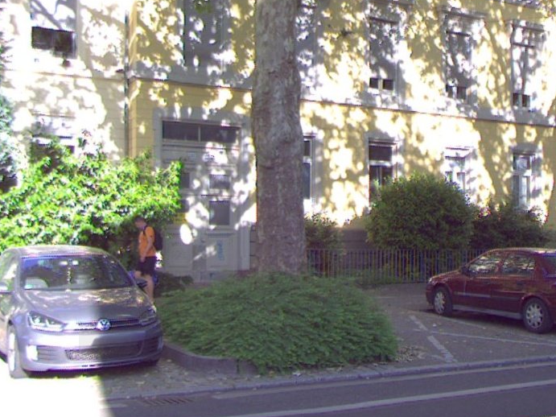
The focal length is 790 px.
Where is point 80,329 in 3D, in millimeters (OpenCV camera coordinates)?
(-2181, 1302, 8993)

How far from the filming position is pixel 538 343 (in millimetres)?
11647

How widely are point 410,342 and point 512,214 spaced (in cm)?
1320

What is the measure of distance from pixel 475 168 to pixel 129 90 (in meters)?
12.6

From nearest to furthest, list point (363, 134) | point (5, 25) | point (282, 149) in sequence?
point (282, 149), point (5, 25), point (363, 134)

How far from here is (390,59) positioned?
25970 millimetres

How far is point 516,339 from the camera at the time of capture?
11.9m

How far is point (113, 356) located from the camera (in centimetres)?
920

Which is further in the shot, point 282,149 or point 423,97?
point 423,97

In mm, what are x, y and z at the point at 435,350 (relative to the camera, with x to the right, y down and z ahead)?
(2207, 1908, 10906)

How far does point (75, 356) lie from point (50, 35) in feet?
63.1

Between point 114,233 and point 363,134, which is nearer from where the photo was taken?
point 114,233

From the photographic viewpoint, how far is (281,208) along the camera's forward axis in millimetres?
11790

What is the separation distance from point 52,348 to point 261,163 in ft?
13.4

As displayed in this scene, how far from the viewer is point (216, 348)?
9.87 m

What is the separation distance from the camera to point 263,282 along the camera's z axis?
36.7 feet

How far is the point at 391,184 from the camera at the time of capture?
73.4ft

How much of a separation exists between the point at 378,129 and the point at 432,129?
228 centimetres

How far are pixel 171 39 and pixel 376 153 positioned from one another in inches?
356

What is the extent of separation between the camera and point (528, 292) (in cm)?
1357

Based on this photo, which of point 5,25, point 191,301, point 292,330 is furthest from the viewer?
point 5,25

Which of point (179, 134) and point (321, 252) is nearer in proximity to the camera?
point (321, 252)

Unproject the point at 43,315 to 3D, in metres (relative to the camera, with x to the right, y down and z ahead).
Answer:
(-2.68, 1.18, 9.30)
